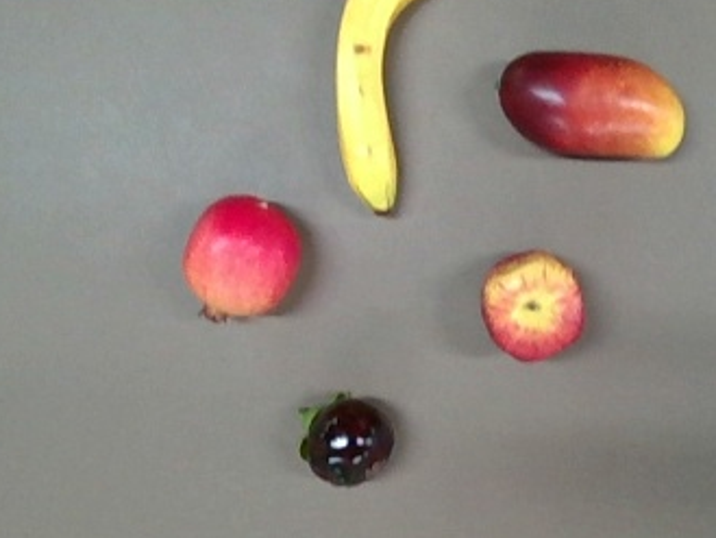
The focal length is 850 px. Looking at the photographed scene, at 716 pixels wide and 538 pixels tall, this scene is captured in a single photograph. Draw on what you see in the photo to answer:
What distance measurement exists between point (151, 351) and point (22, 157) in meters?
0.164

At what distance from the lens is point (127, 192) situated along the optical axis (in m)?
0.622

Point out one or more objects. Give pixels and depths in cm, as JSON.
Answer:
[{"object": "banana", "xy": [366, 57], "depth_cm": 55.7}, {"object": "apple", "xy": [534, 303], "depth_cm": 52.4}]

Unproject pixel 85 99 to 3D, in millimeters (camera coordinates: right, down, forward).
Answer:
(-189, -118, 622)

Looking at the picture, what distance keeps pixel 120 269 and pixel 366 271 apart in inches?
6.97

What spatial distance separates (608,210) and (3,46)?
17.26 inches

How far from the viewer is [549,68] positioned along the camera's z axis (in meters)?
0.528

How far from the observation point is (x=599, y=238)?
577 mm

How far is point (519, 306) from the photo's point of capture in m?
0.525

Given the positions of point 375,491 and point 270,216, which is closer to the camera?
point 270,216

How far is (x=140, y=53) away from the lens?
61.5cm

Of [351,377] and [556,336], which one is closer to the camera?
[556,336]

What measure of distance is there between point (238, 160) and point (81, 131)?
11.3 cm

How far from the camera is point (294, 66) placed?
0.601 m

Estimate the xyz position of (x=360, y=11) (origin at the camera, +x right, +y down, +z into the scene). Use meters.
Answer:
(0.003, -0.165, 0.557)

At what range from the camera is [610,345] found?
1.900 ft

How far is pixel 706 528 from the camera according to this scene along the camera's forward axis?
0.575m
